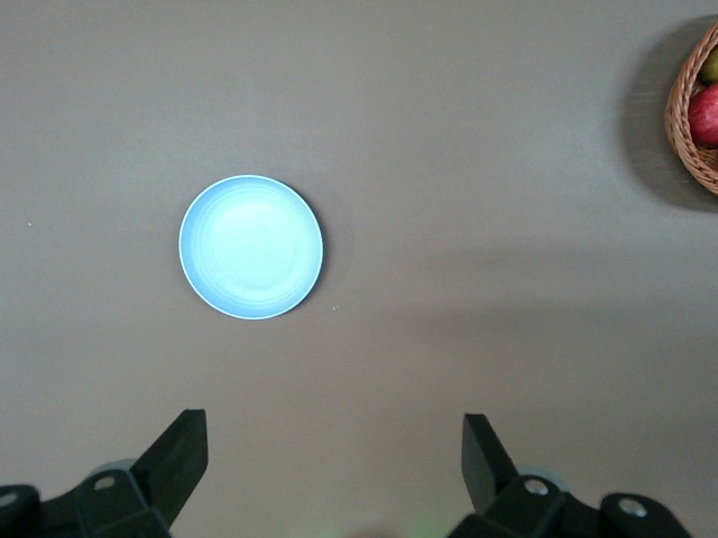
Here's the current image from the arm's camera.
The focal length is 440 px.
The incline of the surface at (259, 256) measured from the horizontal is 1 deg.
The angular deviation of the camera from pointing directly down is 8 deg.
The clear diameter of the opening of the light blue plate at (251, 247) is 19 centimetres.
